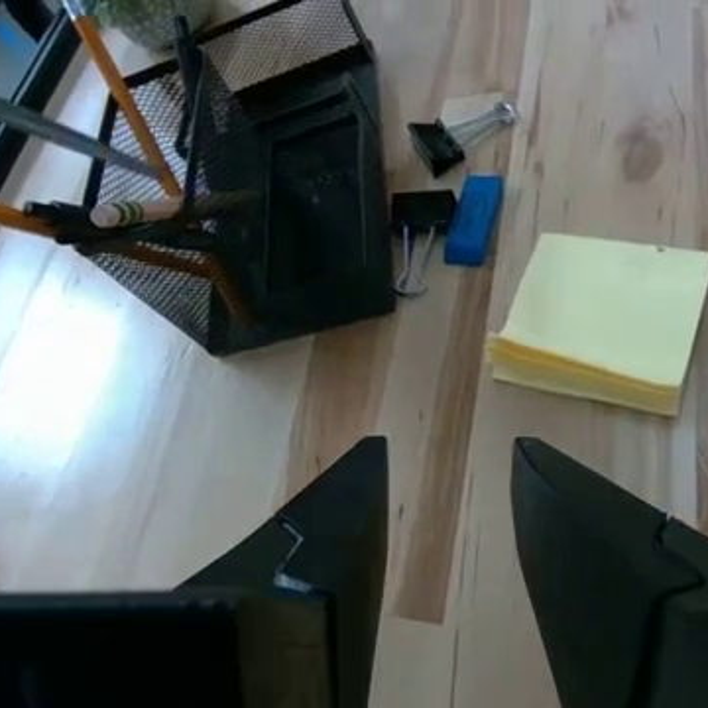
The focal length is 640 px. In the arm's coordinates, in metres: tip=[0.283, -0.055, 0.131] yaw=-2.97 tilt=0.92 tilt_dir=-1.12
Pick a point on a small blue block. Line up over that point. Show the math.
Small blue block: at (472, 217)
Going straight down, the gripper lands at: (572, 603)
Offset right in the image ~ -0.023 m
Offset up in the image ~ 0.180 m
Image right, in the arm's axes = (cos(yaw), sin(yaw)) = (cos(-2.97), sin(-2.97)) = (-0.985, -0.171)
Image up, in the arm's axes = (-sin(yaw), cos(yaw)) = (0.171, -0.985)
Move = offset right * image right + offset up * image up = -0.023 * (-0.985, -0.171) + 0.180 * (0.171, -0.985) = (0.053, -0.173) m
New position = tip + move = (0.283, -0.055) + (0.053, -0.173) = (0.336, -0.228) m
Distance to move = sqrt(0.053**2 + (-0.173)**2) = 0.181 m
Lined up before the move (within 0.02 m)? 0.181 >= 0.02, so no
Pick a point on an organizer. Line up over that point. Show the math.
Organizer: at (286, 187)
Going straight down, the gripper lands at: (572, 603)
Offset right in the image ~ -0.122 m
Offset up in the image ~ 0.218 m
Image right, in the arm's axes = (cos(yaw), sin(yaw)) = (cos(-2.97), sin(-2.97)) = (-0.985, -0.171)
Image up, in the arm's axes = (-sin(yaw), cos(yaw)) = (0.171, -0.985)
Move = offset right * image right + offset up * image up = -0.122 * (-0.985, -0.171) + 0.218 * (0.171, -0.985) = (0.157, -0.194) m
New position = tip + move = (0.283, -0.055) + (0.157, -0.194) = (0.440, -0.249) m
Distance to move = sqrt(0.157**2 + (-0.194)**2) = 0.250 m
Lined up before the move (within 0.02 m)? 0.250 >= 0.02, so no
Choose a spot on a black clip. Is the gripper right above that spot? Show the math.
Black clip: at (423, 213)
Going straight down, the gripper lands at: (572, 603)
Offset right in the image ~ -0.047 m
Offset up in the image ~ 0.189 m
Image right, in the arm's axes = (cos(yaw), sin(yaw)) = (cos(-2.97), sin(-2.97)) = (-0.985, -0.171)
Image up, in the arm's axes = (-sin(yaw), cos(yaw)) = (0.171, -0.985)
Move = offset right * image right + offset up * image up = -0.047 * (-0.985, -0.171) + 0.189 * (0.171, -0.985) = (0.079, -0.178) m
New position = tip + move = (0.283, -0.055) + (0.079, -0.178) = (0.362, -0.233) m
Distance to move = sqrt(0.079**2 + (-0.178)**2) = 0.195 m
Lined up (within 0.02 m)? 0.195 >= 0.02, so no
